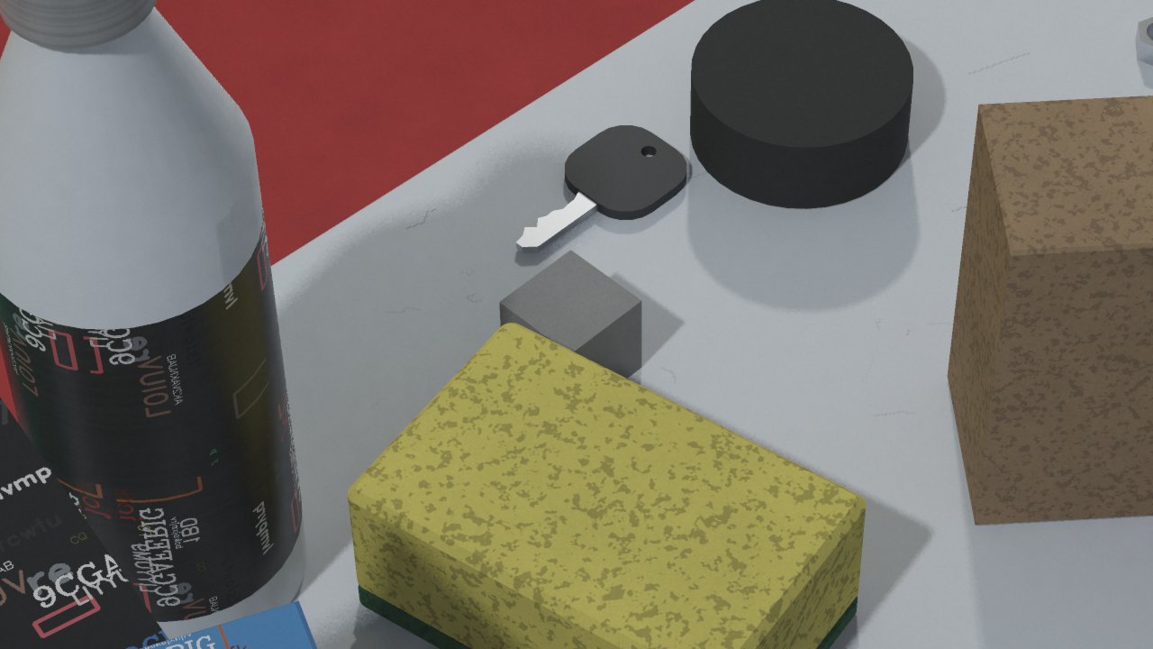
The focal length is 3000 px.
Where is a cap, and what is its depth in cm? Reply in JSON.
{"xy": [800, 102], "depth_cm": 75.9}
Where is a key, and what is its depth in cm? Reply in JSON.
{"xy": [612, 182], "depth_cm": 76.8}
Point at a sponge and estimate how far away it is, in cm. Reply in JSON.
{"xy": [595, 519], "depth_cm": 64.6}
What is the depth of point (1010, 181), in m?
0.64
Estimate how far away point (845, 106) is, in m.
0.76
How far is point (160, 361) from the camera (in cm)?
60.0
